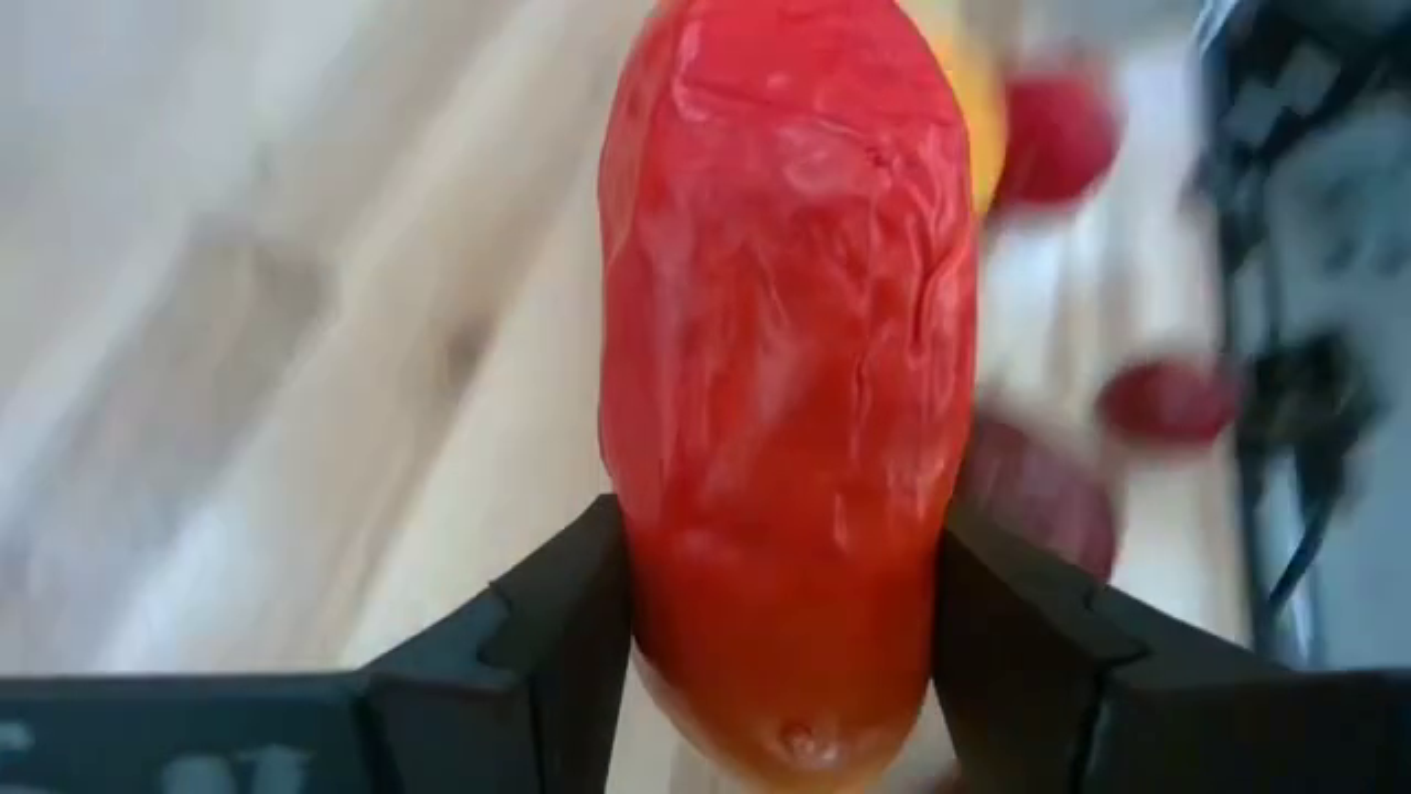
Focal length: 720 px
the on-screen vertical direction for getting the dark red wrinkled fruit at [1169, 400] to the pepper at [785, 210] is up
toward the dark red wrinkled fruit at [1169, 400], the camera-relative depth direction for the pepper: farther
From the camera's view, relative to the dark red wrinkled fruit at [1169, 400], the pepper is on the left.
